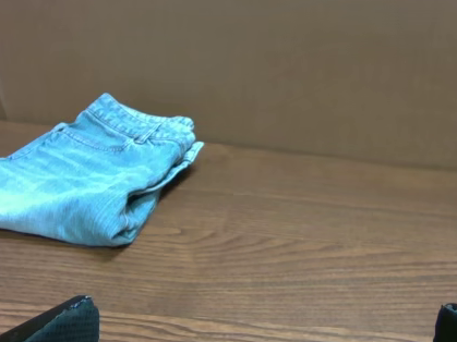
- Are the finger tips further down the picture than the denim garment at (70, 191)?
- Yes.
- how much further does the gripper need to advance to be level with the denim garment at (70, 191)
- Approx. 26.8 cm.
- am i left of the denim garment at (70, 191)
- no
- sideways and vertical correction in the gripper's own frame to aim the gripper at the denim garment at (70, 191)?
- Left by 21.3 cm; down by 9.4 cm.
